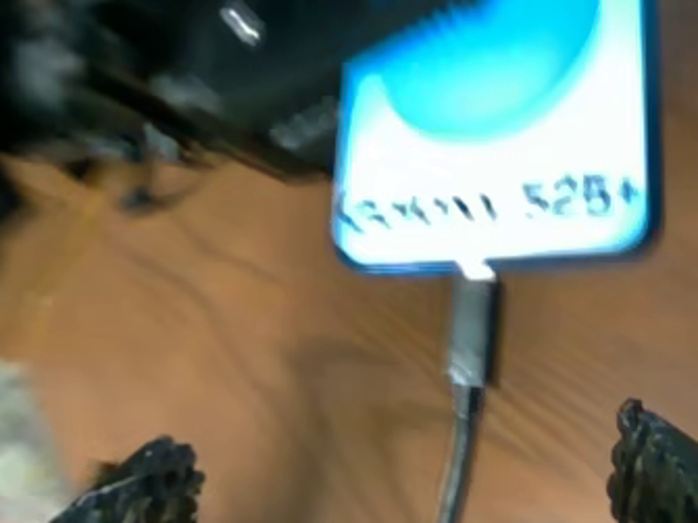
**Question:** Range to the phone at <499, 167>? Report lengths in m. Tell me briefly.
**Answer:** Maybe 0.147 meters.

**Question:** Which way to the phone at <499, 167> from the tool tip, left or right? Tell me briefly.
**Answer:** Right, I think.

**Question:** For alignment with the phone at <499, 167>, how much vertical motion in the tool frame does the gripper need? Report lengths in m. Answer in a sentence.
**Answer:** Offset is 0.023 meters up.

